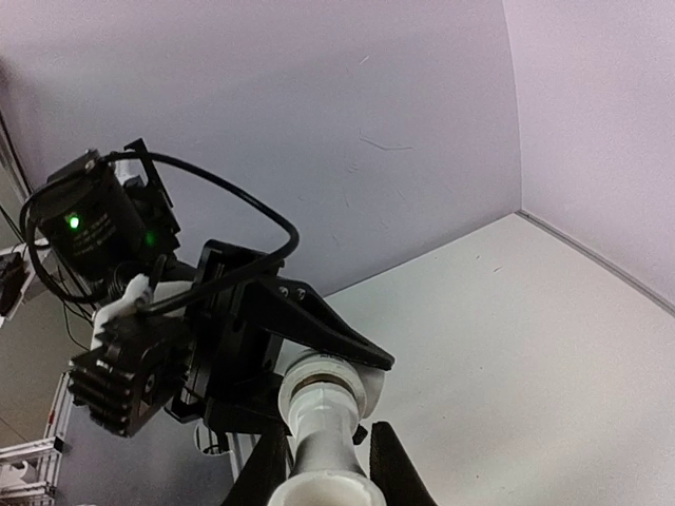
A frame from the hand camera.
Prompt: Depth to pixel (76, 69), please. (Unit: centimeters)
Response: 47.1cm, roughly.

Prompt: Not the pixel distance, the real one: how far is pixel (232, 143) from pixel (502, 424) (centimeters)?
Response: I get 64.6cm.

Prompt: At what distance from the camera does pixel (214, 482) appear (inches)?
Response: Roughly 18.7in.

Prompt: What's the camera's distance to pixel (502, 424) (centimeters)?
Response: Depth: 44.7cm.

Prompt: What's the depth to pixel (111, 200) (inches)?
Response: It's roughly 6.7in from the lens.

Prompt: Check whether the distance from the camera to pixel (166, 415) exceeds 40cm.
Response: yes

